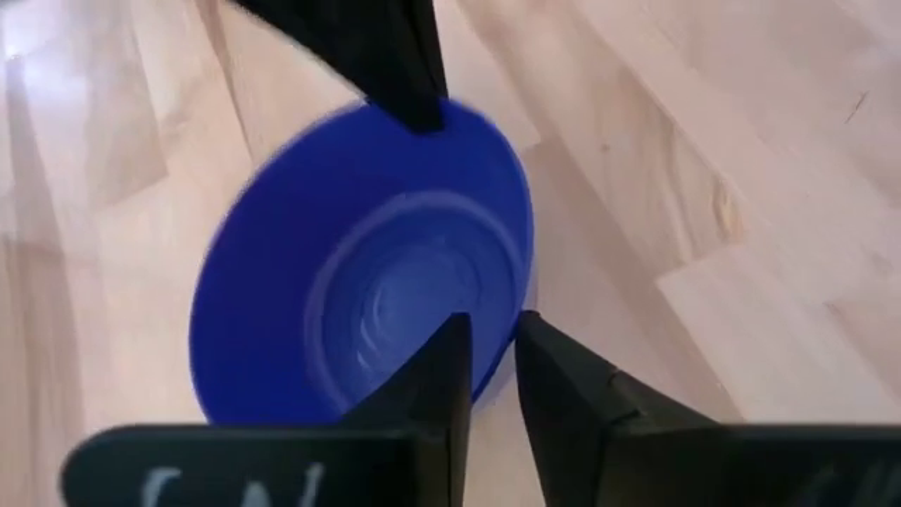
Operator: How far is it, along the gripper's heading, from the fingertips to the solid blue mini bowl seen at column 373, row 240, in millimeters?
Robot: 67 mm
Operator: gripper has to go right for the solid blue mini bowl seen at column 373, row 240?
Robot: No
